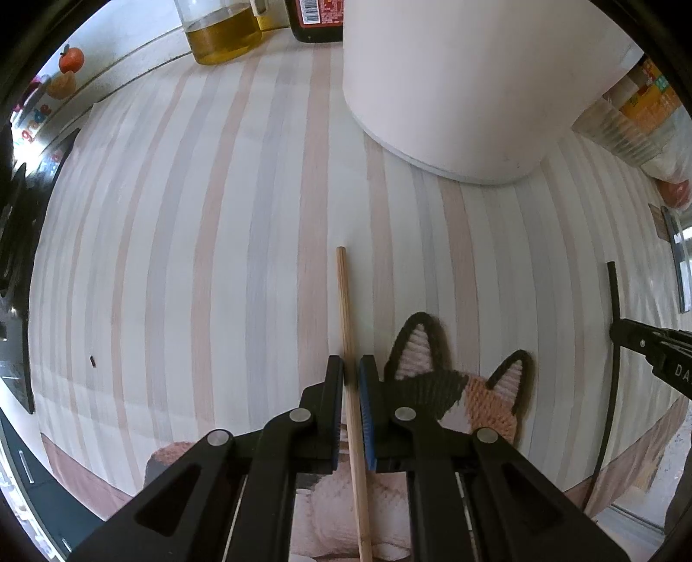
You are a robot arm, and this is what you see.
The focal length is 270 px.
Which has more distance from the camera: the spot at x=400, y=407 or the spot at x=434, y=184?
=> spot at x=434, y=184
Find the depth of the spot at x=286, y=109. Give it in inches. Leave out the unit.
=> 6.0
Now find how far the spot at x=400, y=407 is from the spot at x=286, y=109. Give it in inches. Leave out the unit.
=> 7.7
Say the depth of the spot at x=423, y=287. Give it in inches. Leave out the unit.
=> 5.4
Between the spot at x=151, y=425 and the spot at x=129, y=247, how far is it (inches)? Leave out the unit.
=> 4.8
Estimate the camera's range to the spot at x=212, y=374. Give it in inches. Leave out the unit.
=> 5.0
